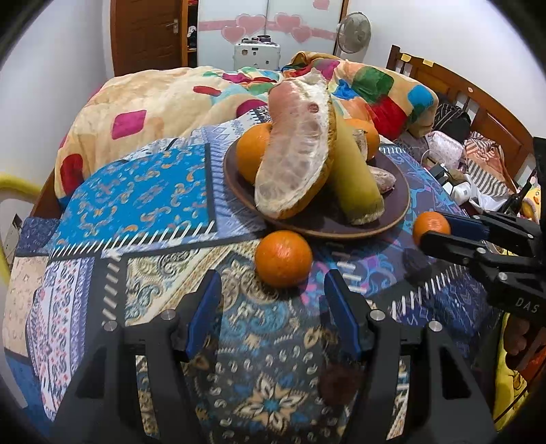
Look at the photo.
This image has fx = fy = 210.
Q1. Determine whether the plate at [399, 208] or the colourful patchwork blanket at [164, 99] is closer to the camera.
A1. plate

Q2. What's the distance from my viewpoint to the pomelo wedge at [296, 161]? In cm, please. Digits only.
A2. 13.0

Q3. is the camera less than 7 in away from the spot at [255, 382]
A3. Yes.

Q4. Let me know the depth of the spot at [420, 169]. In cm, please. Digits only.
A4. 26.0

